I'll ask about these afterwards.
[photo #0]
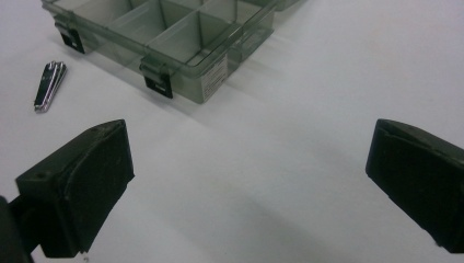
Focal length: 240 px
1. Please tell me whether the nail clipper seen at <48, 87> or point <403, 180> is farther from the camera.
The nail clipper seen at <48, 87>.
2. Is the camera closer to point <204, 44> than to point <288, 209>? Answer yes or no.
No.
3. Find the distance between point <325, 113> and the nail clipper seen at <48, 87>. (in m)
0.238 m.
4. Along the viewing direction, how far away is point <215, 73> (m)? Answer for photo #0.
0.194 m.
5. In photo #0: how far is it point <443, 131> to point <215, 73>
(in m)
0.181 m.
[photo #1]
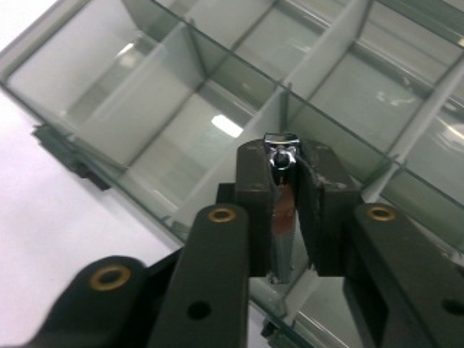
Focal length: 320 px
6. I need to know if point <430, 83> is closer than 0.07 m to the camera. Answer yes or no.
No.
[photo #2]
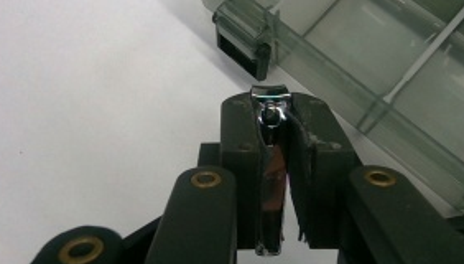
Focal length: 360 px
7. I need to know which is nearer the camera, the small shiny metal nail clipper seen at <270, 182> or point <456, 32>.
The small shiny metal nail clipper seen at <270, 182>.
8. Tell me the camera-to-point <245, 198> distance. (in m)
0.079 m.
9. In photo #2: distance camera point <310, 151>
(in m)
0.078 m.
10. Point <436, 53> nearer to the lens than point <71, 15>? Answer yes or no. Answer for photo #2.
Yes.
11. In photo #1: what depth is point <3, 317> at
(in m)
0.148 m.
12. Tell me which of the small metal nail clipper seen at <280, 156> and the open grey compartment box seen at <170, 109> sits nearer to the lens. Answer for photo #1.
The small metal nail clipper.
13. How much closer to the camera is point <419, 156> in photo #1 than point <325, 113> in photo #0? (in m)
0.053 m.
